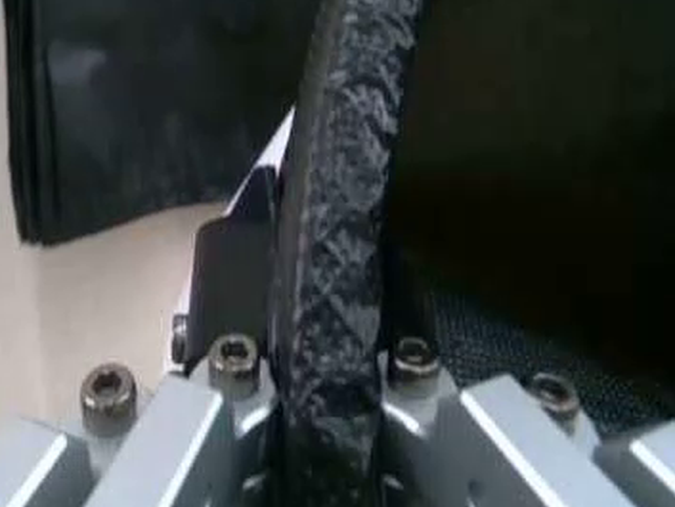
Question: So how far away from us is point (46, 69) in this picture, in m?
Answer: About 0.33 m from the camera.

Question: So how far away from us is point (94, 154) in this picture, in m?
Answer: About 0.36 m from the camera.

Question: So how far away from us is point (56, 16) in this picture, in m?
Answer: About 0.32 m from the camera.

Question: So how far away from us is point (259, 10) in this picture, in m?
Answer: About 0.42 m from the camera.

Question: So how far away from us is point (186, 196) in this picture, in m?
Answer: About 0.44 m from the camera.

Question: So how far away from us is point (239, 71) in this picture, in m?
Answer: About 0.43 m from the camera.

